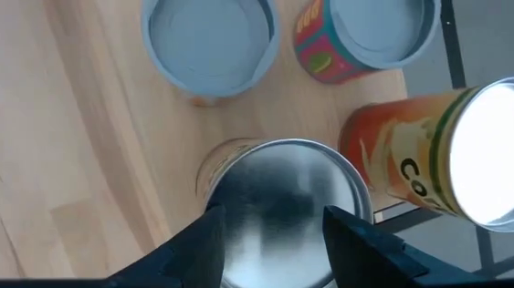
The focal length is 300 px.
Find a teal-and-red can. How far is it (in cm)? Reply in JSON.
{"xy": [359, 36], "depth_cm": 15.8}
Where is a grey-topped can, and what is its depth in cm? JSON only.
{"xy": [274, 180], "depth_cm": 11.4}
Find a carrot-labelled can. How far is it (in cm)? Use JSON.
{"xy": [442, 149], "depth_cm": 12.8}
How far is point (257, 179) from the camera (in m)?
0.114
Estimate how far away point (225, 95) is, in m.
0.141
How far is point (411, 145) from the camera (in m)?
0.144
